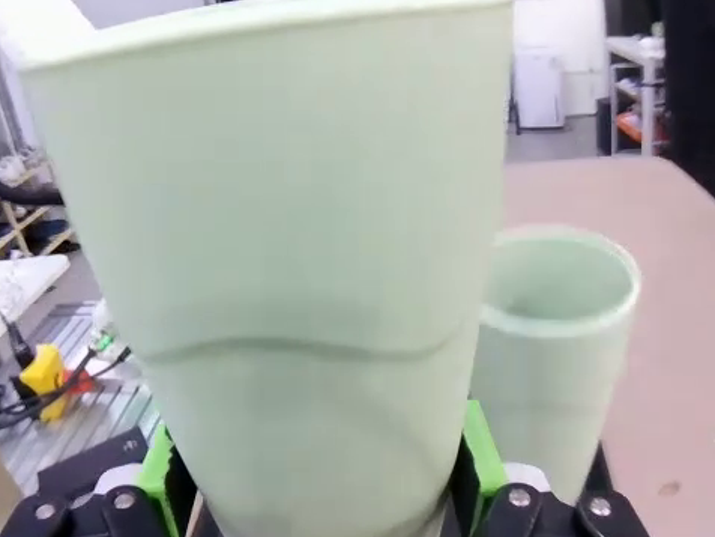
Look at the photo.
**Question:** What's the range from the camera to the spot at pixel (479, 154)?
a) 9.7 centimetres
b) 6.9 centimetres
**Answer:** b

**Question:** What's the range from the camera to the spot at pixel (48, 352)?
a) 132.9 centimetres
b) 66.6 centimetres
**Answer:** b

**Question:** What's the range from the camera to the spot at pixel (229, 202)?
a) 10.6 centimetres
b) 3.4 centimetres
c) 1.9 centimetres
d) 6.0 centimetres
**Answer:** d

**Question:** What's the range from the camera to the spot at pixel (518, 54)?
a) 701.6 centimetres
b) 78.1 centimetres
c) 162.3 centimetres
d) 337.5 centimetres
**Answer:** d

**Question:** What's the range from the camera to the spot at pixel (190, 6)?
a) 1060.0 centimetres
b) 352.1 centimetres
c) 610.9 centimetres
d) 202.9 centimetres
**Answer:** b

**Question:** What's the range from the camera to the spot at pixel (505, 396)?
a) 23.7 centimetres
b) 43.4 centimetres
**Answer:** a

